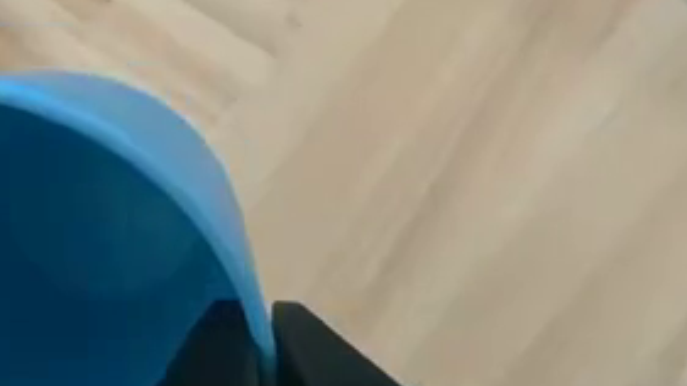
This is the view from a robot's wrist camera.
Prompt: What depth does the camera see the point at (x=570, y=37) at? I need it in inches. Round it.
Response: 13 inches

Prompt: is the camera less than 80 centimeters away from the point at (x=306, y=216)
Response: Yes

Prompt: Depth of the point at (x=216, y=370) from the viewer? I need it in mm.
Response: 82 millimeters

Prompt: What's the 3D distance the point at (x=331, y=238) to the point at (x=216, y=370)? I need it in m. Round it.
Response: 0.25 meters

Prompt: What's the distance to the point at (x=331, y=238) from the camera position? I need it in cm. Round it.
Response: 33 centimeters

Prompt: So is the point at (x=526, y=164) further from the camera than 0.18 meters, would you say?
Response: Yes

